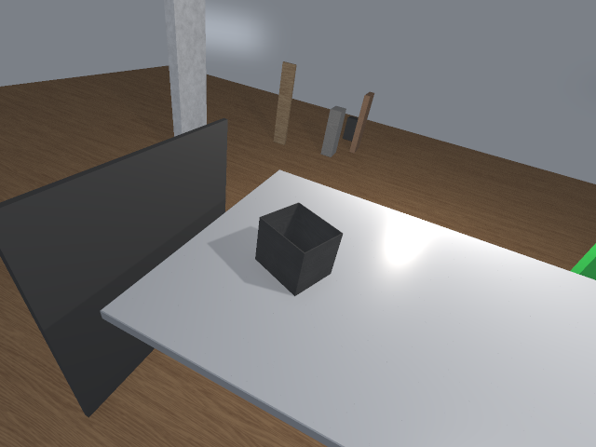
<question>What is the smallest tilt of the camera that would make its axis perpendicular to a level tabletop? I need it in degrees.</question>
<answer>55</answer>
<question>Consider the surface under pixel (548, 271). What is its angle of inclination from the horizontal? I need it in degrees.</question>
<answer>0</answer>
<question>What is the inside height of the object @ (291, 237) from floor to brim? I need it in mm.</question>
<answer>142</answer>
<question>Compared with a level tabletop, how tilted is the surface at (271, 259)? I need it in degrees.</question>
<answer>90</answer>
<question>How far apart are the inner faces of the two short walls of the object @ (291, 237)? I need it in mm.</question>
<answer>160</answer>
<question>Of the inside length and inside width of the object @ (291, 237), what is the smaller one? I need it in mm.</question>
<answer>134</answer>
